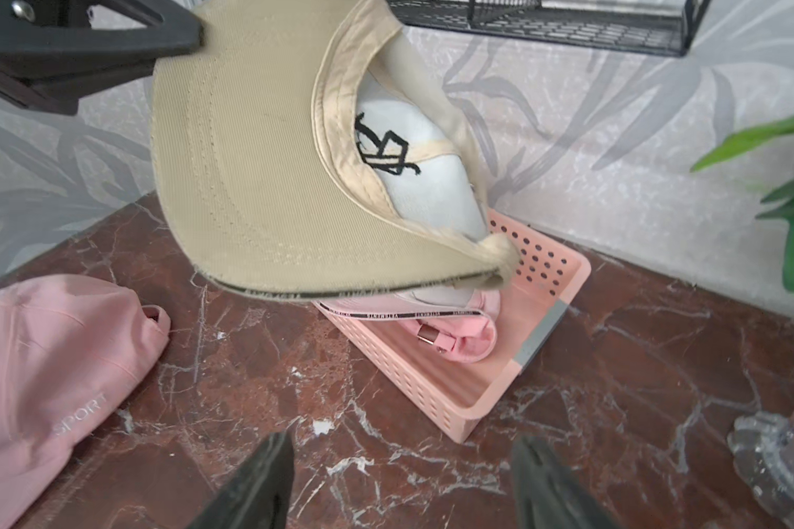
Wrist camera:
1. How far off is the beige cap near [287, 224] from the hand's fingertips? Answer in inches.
4.3 inches
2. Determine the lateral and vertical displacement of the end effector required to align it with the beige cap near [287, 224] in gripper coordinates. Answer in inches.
2.2 inches to the left / 0.8 inches up
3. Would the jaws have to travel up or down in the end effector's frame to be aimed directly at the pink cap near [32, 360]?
down
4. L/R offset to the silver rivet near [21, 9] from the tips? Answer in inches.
6.3 inches to the left
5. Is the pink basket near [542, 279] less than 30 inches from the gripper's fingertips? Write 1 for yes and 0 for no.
1
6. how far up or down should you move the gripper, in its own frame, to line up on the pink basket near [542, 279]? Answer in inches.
5.1 inches down
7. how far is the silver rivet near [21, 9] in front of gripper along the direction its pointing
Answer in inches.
4.3 inches
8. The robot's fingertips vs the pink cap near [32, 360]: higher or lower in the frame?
lower
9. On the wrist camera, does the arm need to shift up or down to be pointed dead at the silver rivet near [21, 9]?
up
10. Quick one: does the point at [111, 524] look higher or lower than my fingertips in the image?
lower
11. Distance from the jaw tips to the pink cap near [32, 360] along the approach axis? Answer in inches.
6.5 inches
